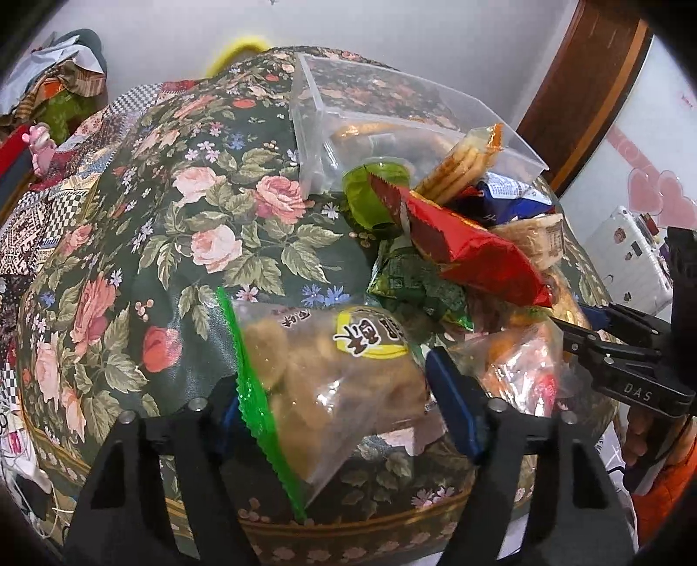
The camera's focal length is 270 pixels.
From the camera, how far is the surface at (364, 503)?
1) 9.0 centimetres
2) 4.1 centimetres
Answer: 1) 9.0 centimetres
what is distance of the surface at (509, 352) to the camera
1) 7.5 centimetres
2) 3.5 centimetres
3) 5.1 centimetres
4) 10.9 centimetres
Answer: 4) 10.9 centimetres
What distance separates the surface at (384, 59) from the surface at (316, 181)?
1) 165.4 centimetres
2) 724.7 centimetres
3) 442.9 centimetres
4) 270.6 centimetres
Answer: 1) 165.4 centimetres
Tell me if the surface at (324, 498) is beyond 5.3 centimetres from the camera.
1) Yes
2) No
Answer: 1) Yes
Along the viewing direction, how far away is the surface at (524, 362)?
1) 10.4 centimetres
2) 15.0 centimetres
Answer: 1) 10.4 centimetres
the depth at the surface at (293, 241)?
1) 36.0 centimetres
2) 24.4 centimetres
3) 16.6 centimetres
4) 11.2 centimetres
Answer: 3) 16.6 centimetres
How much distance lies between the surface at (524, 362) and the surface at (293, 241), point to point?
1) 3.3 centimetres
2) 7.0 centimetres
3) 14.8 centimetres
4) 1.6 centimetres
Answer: 3) 14.8 centimetres
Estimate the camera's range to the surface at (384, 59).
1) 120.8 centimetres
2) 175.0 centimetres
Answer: 1) 120.8 centimetres
